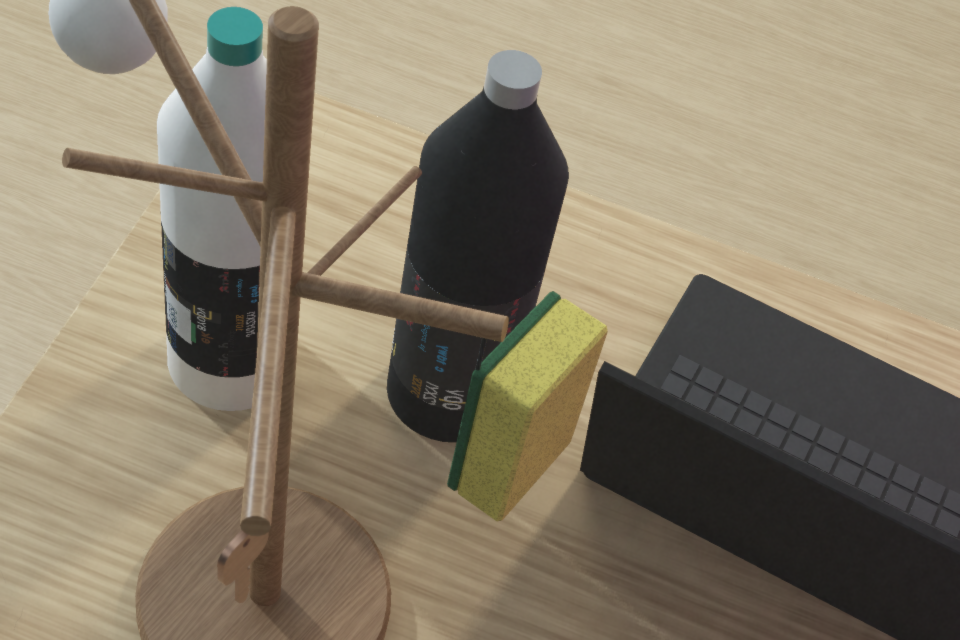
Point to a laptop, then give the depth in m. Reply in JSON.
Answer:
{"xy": [775, 490], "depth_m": 0.911}

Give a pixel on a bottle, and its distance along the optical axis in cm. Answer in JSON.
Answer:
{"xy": [476, 237], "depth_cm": 90.2}

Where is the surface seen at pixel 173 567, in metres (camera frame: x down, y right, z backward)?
(0.154, -0.191, -0.975)

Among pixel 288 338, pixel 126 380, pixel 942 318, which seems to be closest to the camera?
pixel 288 338

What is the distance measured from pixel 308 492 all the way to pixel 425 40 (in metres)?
1.57

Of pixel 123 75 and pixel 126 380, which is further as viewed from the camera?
pixel 123 75

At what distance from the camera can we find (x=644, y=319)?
116.2 cm

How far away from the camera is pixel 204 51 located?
2408mm

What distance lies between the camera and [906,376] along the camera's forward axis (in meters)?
1.15

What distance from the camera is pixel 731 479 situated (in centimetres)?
93.2

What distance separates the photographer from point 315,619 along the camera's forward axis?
967 millimetres

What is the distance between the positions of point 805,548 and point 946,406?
23.0 centimetres

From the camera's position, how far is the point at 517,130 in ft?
2.85

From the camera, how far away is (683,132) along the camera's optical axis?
2440 mm

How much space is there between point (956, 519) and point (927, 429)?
0.07 metres

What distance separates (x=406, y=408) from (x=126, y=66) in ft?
1.23

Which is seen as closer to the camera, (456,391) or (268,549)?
(268,549)

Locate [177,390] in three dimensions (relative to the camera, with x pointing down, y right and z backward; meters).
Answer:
(0.048, -0.207, -1.071)

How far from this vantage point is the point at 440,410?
104.5cm
